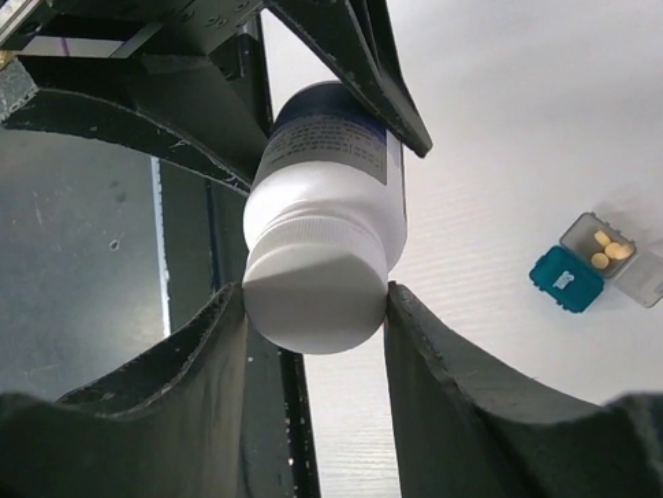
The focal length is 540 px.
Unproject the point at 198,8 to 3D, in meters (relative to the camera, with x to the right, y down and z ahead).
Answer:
(-0.043, -0.077, 0.168)

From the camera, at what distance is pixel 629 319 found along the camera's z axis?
1.122 ft

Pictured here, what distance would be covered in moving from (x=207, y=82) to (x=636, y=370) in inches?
12.16

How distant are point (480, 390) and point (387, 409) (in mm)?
350

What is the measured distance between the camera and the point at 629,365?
13.41 inches

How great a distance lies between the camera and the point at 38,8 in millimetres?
127

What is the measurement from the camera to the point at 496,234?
15.08 inches

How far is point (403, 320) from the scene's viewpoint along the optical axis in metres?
0.114

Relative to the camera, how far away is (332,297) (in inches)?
5.47

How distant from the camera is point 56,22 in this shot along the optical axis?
0.460ft

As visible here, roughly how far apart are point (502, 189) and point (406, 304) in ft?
0.937

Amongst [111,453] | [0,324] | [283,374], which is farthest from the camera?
[0,324]

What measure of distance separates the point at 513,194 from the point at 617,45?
0.391ft

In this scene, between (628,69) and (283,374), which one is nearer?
(628,69)

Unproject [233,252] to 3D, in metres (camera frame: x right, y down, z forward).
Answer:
(-0.089, 0.003, 0.483)

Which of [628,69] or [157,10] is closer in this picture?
[157,10]

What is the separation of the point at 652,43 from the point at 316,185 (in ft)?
1.032

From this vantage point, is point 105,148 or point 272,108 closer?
point 272,108

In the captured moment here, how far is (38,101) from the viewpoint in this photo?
0.439 ft

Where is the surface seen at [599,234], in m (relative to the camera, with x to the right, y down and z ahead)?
(0.169, -0.009, 0.337)

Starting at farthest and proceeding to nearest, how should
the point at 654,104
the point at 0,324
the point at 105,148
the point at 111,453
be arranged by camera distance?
the point at 0,324
the point at 105,148
the point at 654,104
the point at 111,453

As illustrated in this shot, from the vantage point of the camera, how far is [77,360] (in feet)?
1.855

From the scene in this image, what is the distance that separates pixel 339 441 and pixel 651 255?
26.0cm
